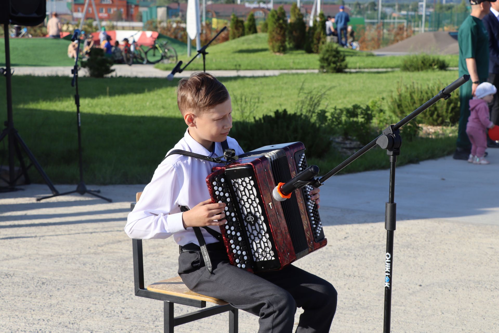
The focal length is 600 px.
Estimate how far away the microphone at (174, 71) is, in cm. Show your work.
Edge pixels: (182, 61), (168, 80)
Real size parallel to the image plane ≈ 26.0 cm
Size in the image = sqrt((182 - 168)^2 + (80 - 61)^2) = 24 px
Distance from the camera = focal length * real size / size in the image = 600 * 26.0 / 24 = 650.0 cm
